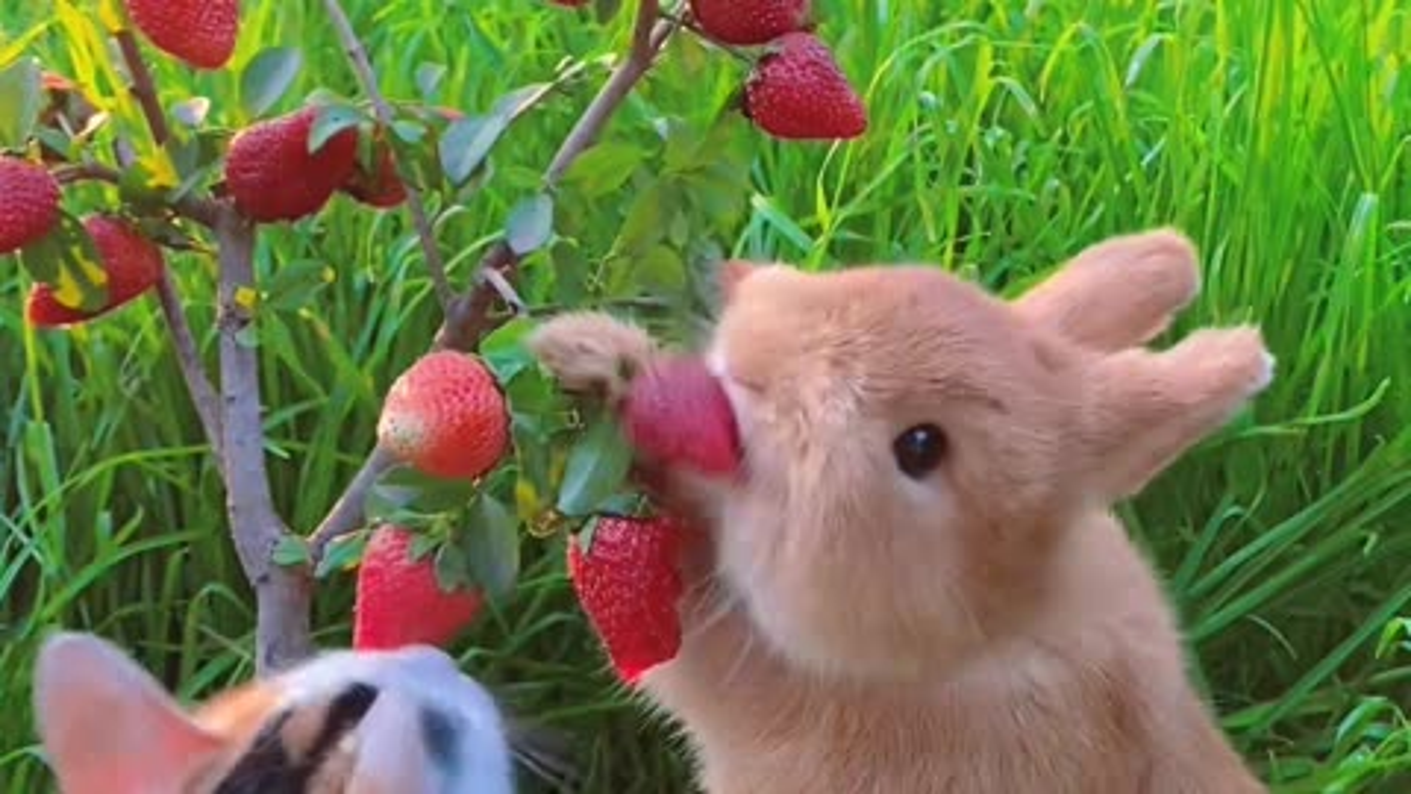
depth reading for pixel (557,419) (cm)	82.2
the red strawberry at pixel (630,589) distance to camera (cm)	83.9
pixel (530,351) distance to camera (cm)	82.0
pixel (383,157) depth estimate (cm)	86.3
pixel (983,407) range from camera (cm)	82.5
